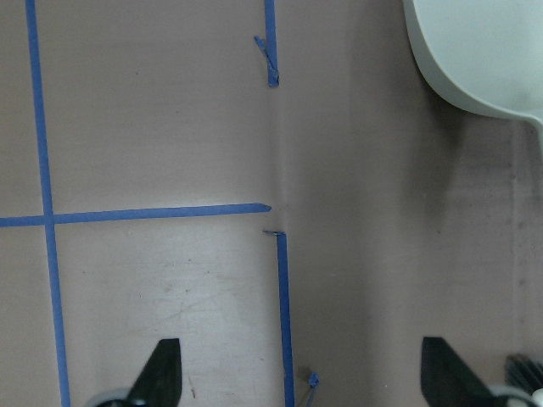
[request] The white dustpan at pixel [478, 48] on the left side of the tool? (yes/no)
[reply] No.
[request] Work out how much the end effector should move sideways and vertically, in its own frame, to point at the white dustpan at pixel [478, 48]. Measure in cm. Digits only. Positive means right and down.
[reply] [19.0, -18.6]
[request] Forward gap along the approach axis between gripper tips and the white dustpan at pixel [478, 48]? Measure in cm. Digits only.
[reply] 25.6
